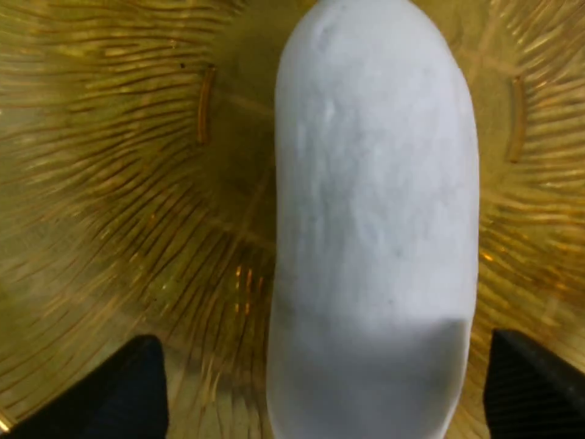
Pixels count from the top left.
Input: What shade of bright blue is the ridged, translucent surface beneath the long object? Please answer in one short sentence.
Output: The ridged surface is not blue; it is amber-yellow.
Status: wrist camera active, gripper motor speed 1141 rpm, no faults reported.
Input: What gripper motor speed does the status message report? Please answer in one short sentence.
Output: The reported gripper motor speed is 1141 rpm.
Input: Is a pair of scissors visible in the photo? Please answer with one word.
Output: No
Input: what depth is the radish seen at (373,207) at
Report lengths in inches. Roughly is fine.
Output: ~5 inches
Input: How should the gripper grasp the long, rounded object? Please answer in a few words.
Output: Gently, across its narrower width.
